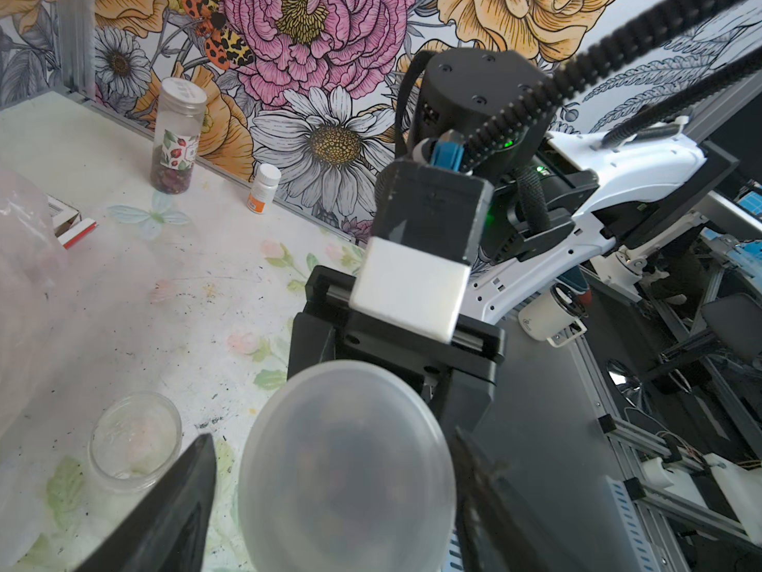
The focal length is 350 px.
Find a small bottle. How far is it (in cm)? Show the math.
Position in the image: (264, 189)
Edges: (255, 213), (271, 165)
Apparent size = √((271 − 255)² + (213 − 165)²) = 51 px
True size ≈ 9.1 cm
Depth = focal length × true size / apparent size = 350 × 9.1 / 51 = 62.5 cm
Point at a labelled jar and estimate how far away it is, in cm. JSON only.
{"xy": [177, 144], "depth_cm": 54.5}
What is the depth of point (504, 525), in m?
0.064
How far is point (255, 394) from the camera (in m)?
0.449
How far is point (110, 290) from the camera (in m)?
0.454
